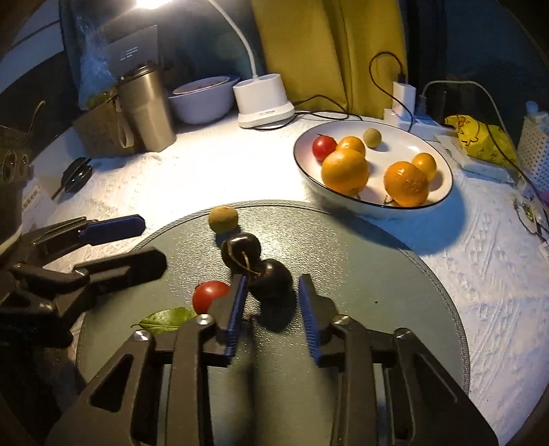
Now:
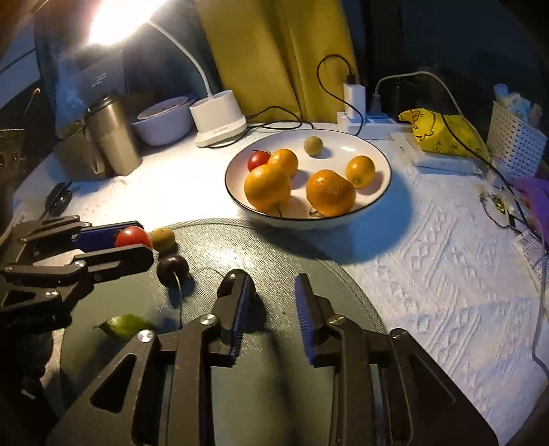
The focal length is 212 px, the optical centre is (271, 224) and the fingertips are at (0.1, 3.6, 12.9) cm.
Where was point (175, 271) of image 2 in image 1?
[244, 250]
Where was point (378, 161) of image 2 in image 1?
[438, 160]
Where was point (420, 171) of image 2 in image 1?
[465, 174]
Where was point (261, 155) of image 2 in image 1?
[326, 141]
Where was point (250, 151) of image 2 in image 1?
[314, 135]
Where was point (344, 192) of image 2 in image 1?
[423, 185]
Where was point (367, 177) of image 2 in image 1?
[432, 174]
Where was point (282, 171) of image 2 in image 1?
[362, 157]
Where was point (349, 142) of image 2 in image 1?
[408, 139]
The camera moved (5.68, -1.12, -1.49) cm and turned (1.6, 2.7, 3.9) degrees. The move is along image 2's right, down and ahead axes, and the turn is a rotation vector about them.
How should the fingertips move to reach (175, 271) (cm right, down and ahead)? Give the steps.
Same point in image 1: (244, 250)
Lens distortion: too large to triangulate
Estimated depth ≈ 15.2 cm
Right of the camera ≈ -7.5 cm
Down from the camera ≈ 3.6 cm
Offset = (right, down, depth) − fingertips = (-7.5, 3.6, 15.2) − (0.1, 3.6, 12.9) = (-7.6, 0.0, 2.3) cm
Would the fingertips close on that exact spot? no
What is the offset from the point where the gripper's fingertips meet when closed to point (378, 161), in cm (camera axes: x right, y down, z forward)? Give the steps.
Same point in image 1: (438, 160)
Lens distortion: too large to triangulate
Estimated depth ≈ 20.6 cm
Right of the camera ≈ 11.9 cm
Down from the camera ≈ -7.0 cm
Offset = (right, down, depth) − fingertips = (11.9, -7.0, 20.6) − (0.1, 3.6, 12.9) = (11.8, -10.6, 7.7) cm
Would the fingertips close on that exact spot? no
